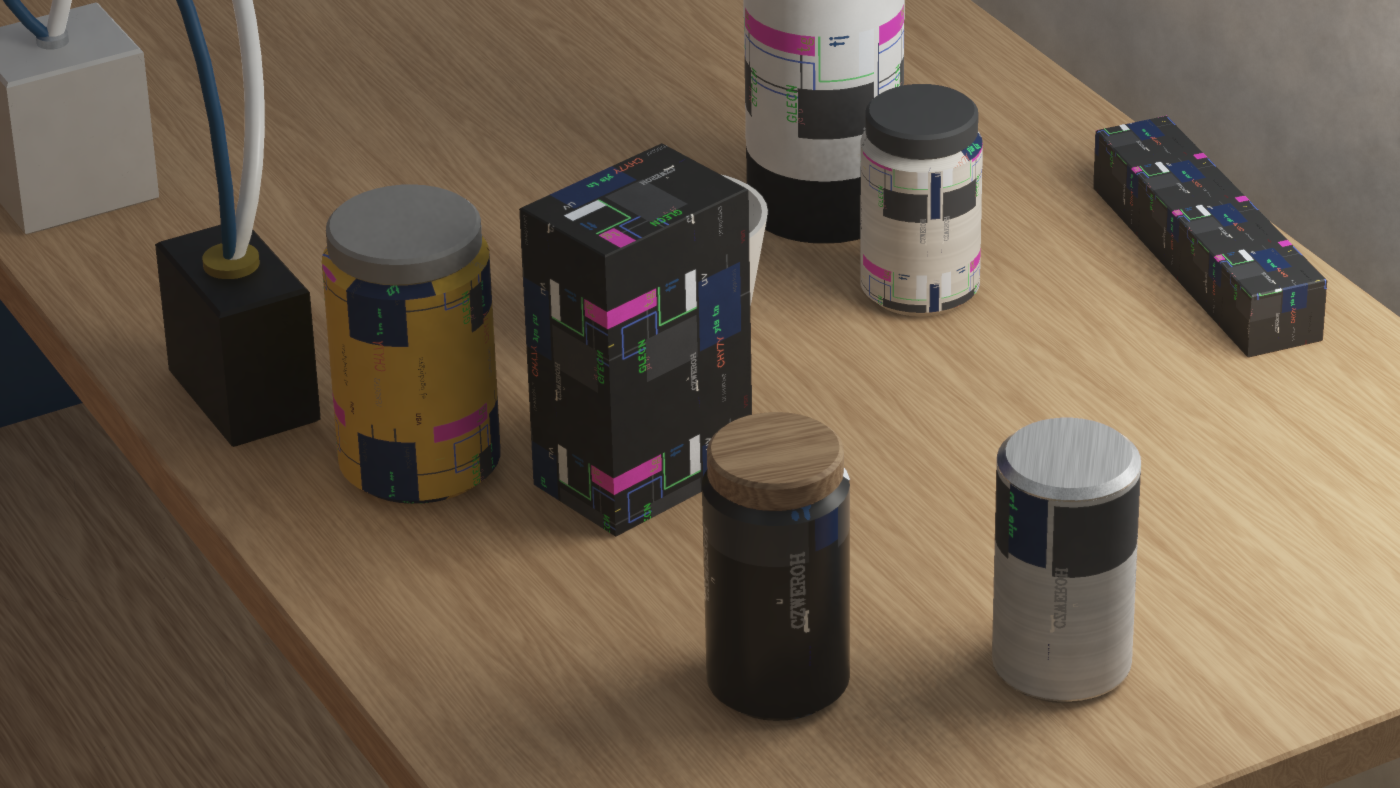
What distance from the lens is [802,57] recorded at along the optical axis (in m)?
2.191

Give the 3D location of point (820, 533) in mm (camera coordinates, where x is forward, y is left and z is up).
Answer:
(1833, -55, -63)

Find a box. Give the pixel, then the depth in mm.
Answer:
[1210,236], 2175 mm

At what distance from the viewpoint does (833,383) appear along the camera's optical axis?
2133mm

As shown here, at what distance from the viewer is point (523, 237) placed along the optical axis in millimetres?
1976

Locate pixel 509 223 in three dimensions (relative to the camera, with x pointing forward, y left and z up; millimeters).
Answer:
(2278, 107, 96)

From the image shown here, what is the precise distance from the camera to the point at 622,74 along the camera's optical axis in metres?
2.423

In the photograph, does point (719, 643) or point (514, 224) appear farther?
point (514, 224)

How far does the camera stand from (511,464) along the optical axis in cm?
207.5

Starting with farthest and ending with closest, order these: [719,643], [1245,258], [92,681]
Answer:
[92,681], [1245,258], [719,643]

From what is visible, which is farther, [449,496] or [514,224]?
[514,224]

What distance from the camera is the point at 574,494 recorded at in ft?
6.665

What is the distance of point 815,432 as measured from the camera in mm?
1850

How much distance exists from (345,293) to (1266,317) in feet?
1.626

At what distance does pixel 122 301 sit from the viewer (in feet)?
7.272

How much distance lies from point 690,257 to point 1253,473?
1.036 ft

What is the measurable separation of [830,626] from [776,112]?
43.9 centimetres

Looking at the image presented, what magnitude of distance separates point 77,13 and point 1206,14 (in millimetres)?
659
